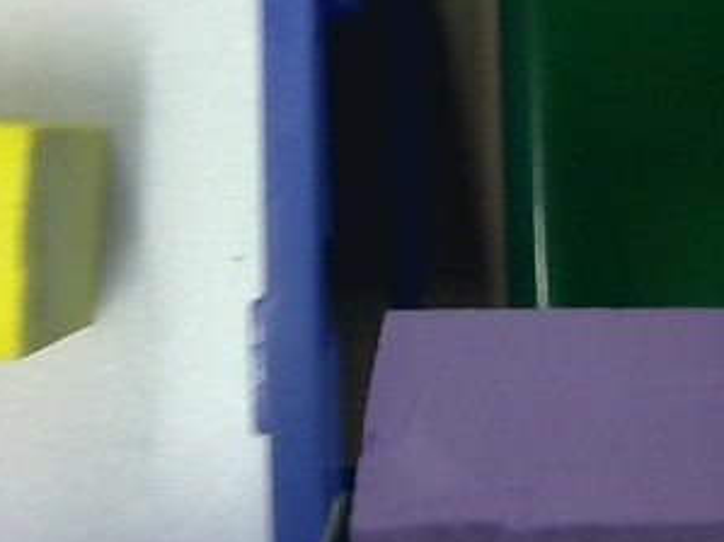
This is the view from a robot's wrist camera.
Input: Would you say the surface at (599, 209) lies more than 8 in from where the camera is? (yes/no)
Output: yes
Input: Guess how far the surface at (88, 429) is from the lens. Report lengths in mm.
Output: Roughly 368 mm.
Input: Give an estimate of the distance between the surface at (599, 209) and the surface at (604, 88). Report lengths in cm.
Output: 3.4 cm
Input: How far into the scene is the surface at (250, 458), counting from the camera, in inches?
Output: I'd estimate 14.4 in.
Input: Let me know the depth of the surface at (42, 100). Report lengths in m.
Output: 0.357 m, roughly.
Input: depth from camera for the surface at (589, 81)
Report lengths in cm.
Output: Roughly 30.1 cm.
